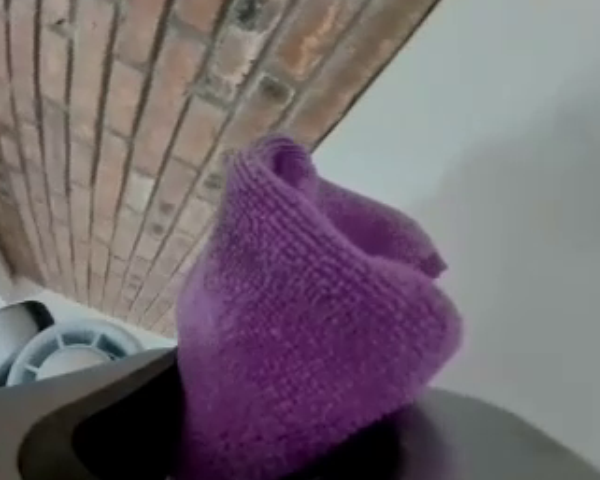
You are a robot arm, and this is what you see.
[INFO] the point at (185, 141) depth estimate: 355 millimetres
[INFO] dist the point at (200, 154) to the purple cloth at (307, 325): 366 millimetres
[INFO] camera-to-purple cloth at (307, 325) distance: 71 millimetres
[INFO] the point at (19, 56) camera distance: 216 millimetres
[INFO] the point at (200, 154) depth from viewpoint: 376 millimetres
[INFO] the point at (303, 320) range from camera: 71 millimetres
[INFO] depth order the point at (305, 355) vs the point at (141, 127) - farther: the point at (141, 127)
